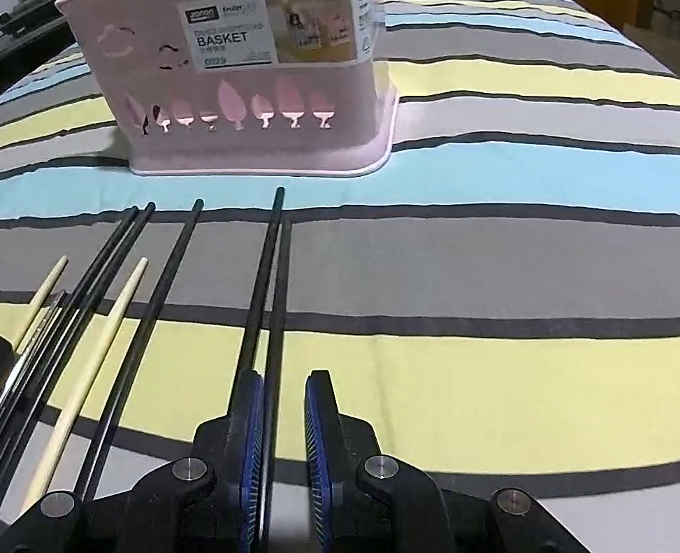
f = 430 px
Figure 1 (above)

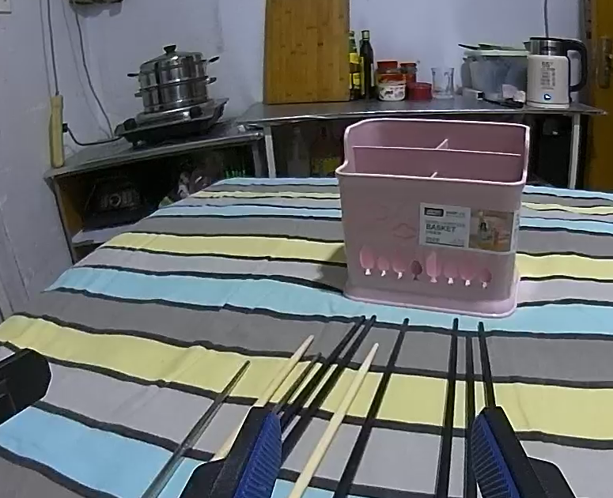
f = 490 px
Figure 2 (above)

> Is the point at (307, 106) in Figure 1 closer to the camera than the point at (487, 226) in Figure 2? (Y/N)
Y
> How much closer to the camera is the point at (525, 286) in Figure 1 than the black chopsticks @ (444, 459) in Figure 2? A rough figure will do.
95 mm
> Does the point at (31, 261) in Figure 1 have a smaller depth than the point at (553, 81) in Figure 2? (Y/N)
Y
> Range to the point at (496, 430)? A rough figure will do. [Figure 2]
96 mm
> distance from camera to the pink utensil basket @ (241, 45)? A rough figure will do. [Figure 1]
152 mm
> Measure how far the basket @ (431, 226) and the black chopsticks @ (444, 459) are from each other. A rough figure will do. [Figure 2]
179 mm
